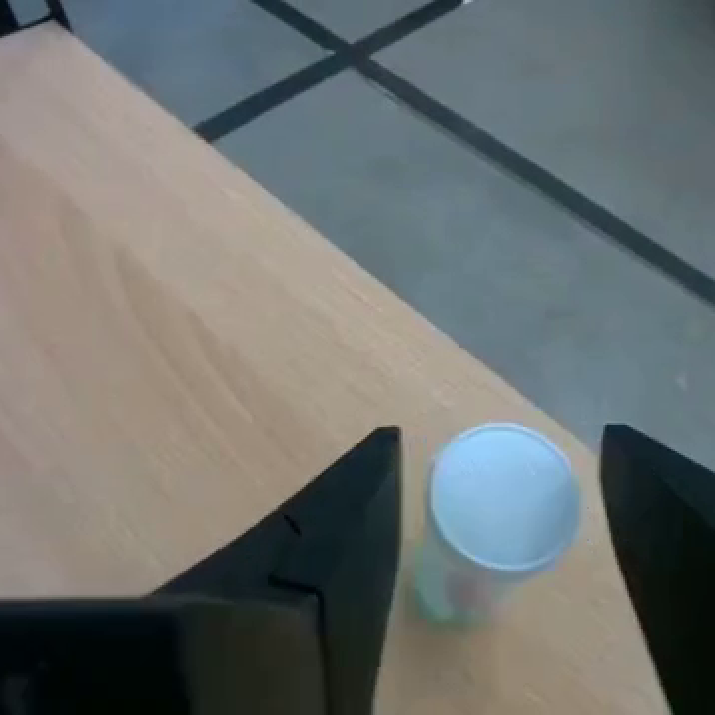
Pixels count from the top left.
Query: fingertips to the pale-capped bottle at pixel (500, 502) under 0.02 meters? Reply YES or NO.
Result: YES
